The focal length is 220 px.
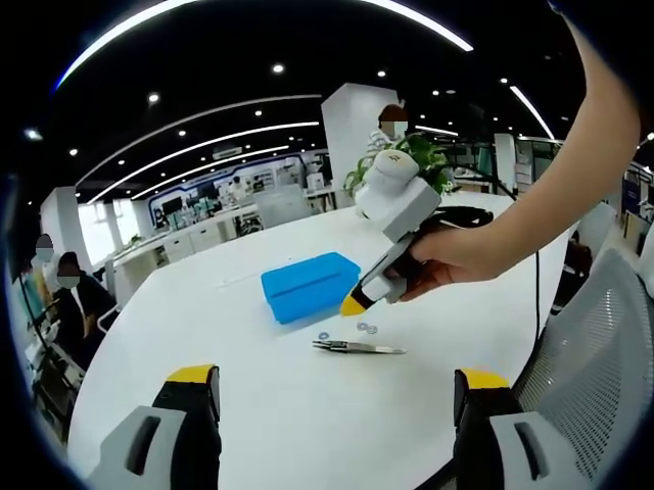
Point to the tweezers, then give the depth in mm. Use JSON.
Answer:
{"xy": [358, 348], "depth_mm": 264}

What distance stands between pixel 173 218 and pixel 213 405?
5.731 meters

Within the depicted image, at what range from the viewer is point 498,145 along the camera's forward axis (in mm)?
3638

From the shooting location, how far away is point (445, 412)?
0.520 ft

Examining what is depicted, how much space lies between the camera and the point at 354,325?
31.7 centimetres

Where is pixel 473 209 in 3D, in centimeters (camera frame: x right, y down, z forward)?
(14.6, -6.0, 19.7)

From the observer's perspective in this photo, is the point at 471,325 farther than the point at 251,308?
No

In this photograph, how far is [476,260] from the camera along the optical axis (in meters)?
0.171

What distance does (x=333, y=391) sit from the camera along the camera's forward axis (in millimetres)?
213

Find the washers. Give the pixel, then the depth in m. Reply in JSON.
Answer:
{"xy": [366, 328], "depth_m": 0.305}

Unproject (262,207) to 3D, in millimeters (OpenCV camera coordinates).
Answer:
(-658, -487, 1705)

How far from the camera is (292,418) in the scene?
0.604 feet

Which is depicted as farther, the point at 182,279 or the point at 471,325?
the point at 182,279

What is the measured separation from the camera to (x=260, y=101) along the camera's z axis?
8.350 feet

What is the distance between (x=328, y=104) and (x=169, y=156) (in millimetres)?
3485

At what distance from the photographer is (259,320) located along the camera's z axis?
0.363 metres

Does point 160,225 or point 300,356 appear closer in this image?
point 300,356

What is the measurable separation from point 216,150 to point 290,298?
5.361m

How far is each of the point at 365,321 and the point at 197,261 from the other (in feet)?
2.681
